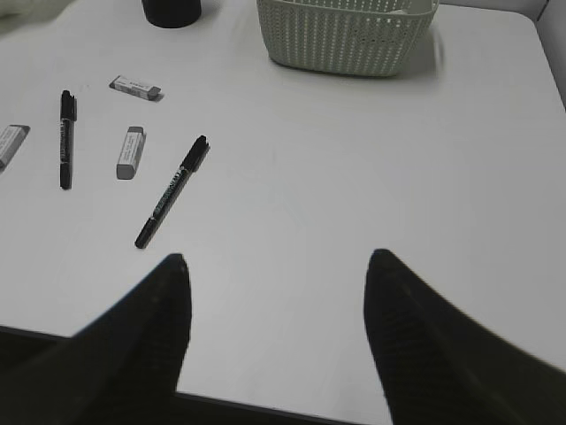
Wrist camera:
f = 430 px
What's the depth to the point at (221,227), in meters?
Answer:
0.388 m.
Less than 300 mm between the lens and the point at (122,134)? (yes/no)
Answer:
No.
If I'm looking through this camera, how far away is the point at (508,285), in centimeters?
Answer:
36.0 cm.
